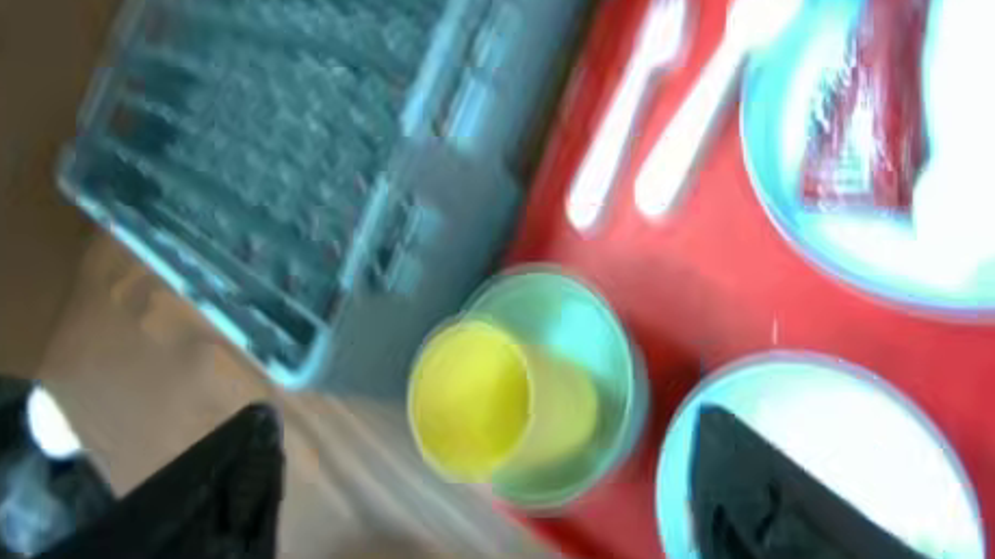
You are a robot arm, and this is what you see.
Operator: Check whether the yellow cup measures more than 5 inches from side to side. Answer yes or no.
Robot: No.
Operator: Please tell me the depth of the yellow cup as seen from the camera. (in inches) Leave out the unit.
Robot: 14.2
